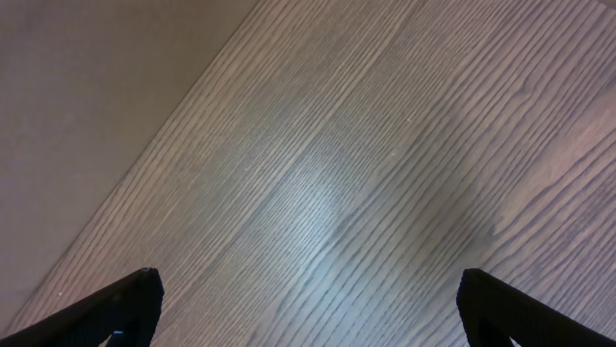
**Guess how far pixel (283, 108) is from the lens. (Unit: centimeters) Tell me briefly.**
The depth of pixel (283, 108) is 36.9 centimeters.

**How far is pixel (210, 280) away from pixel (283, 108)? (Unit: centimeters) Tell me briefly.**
Pixel (210, 280) and pixel (283, 108) sit about 21.8 centimeters from each other.

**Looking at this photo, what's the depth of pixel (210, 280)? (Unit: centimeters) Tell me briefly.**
The camera sees pixel (210, 280) at a depth of 36.4 centimeters.

